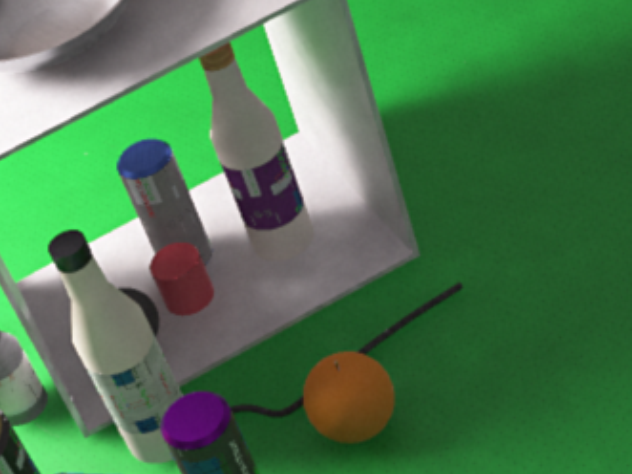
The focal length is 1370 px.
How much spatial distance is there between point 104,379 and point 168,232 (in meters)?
0.212

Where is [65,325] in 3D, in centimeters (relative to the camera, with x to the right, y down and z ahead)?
(-23.6, 8.5, 128.6)

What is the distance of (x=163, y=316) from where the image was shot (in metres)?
1.264

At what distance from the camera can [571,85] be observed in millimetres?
1366

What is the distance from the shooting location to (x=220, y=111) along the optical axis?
1176mm

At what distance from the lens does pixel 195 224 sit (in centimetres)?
126.7

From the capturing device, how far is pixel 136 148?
123.2cm

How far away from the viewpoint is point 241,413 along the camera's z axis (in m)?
1.165

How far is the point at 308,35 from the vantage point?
119.1 centimetres

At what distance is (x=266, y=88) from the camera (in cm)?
148.6

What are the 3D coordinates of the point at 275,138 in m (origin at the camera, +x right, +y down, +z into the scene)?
(-0.035, -0.086, 1.202)

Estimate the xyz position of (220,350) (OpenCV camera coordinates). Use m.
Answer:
(-0.084, 0.100, 1.215)

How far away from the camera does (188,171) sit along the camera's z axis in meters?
1.418
